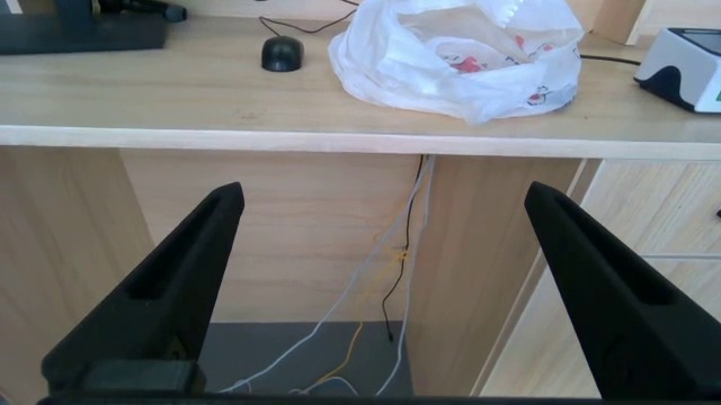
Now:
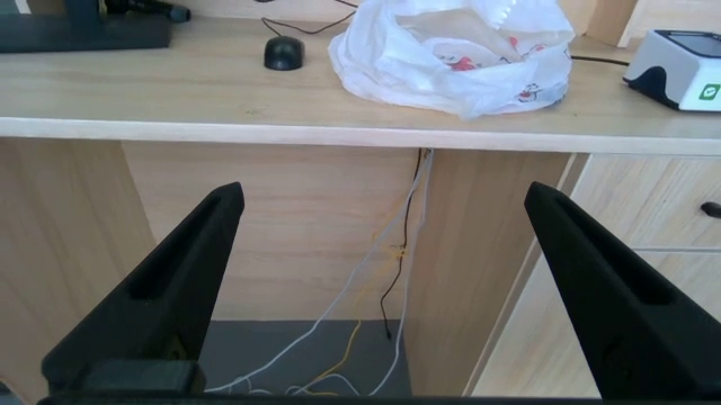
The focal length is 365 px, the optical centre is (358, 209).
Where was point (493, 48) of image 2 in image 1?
[499, 48]
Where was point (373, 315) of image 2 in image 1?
[375, 317]
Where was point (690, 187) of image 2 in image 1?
[706, 193]
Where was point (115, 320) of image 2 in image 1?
on the gripper
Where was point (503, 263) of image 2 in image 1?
[509, 270]
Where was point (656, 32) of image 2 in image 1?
[669, 30]
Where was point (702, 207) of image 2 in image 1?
[718, 213]
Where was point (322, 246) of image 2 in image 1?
[323, 248]
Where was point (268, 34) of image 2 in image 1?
[266, 33]
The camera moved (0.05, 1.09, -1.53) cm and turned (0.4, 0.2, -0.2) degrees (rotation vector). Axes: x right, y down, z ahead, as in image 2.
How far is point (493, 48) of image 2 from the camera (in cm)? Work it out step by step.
Match in image 1: (499, 48)
Lens distortion: small
Without the rotation = (499, 48) rotated by (-0.4, -0.2, 0.2) degrees = (498, 52)
Shift in x = 498 - 493 = 5 px, too small to triangulate
Depth by eye ~ 51.6 cm
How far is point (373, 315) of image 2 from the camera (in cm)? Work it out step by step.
Match in image 1: (375, 317)
Lens distortion: small
Without the rotation = (375, 317) rotated by (-0.4, -0.2, 0.2) degrees = (373, 320)
Shift in y = 320 - 315 = 5 px, too small to triangulate
Depth by eye ~ 119.0 cm
